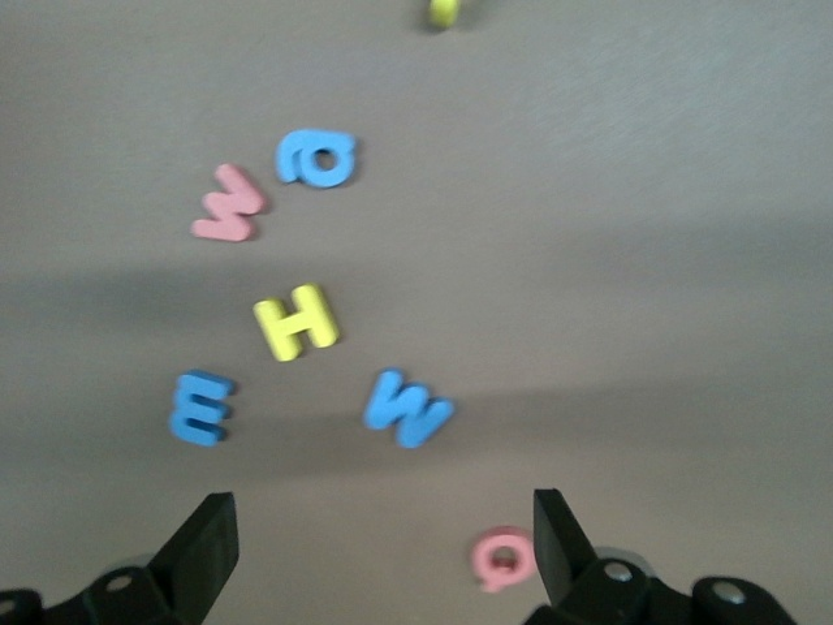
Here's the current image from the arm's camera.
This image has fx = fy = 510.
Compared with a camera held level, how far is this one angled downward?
Approximately 77°.
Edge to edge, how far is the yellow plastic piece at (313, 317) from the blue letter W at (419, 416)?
Approximately 2.7 cm.
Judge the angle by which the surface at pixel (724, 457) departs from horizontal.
Approximately 0°.
